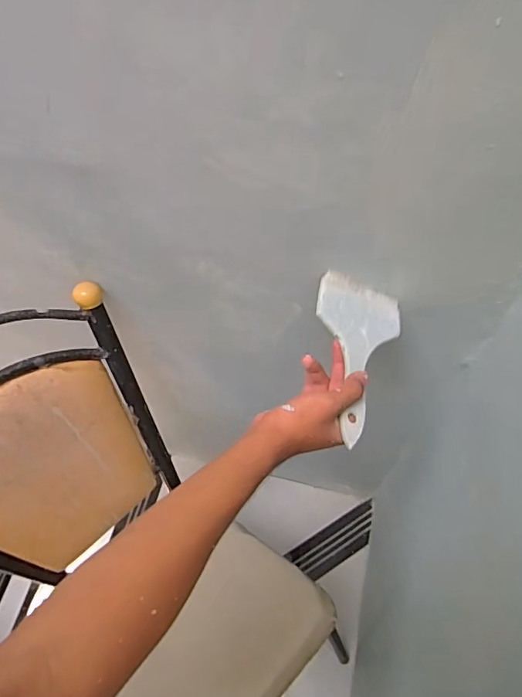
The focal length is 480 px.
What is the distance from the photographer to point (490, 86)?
1.054 feet

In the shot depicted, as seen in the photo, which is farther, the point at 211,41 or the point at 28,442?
the point at 28,442

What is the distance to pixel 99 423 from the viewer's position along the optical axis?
769 mm

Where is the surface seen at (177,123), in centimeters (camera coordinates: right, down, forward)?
(-7.1, -19.3, 41.0)

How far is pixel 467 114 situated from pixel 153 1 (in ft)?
0.773

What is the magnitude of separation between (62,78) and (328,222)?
0.862 ft

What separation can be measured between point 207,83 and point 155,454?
654 mm

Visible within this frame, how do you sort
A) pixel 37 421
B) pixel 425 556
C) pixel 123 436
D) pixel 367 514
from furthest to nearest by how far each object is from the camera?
pixel 367 514 → pixel 425 556 → pixel 123 436 → pixel 37 421

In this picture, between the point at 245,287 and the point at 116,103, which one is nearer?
the point at 116,103

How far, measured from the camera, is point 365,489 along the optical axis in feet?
4.541

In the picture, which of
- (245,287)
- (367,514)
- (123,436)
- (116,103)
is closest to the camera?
(116,103)

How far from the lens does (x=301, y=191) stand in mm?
438

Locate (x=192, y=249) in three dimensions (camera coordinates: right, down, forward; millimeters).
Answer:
(-81, -116, 565)

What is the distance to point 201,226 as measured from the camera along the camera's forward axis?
51.3cm

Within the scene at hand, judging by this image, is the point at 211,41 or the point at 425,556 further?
the point at 425,556

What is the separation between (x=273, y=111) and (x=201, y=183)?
10.6 centimetres

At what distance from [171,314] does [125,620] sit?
47.1 cm

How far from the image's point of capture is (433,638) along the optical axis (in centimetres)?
112.0

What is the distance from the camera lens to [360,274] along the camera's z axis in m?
0.527

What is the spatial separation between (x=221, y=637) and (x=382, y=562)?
61.1 cm

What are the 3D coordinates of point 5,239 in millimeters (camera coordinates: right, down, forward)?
(-358, -153, 669)

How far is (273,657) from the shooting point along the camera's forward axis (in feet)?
2.439

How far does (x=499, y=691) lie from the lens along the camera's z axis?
39.67 inches
